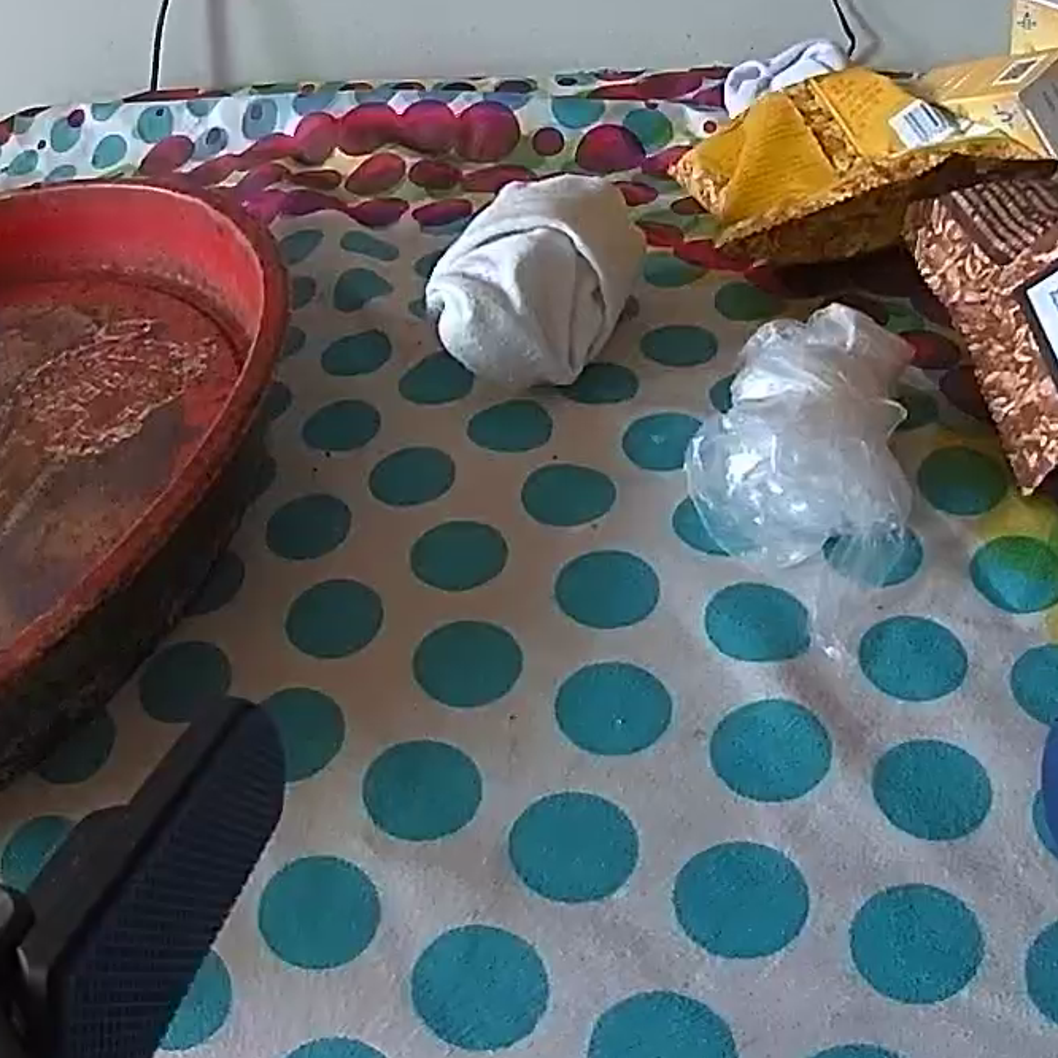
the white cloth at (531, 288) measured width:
5 centimetres
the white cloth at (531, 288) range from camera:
26 centimetres
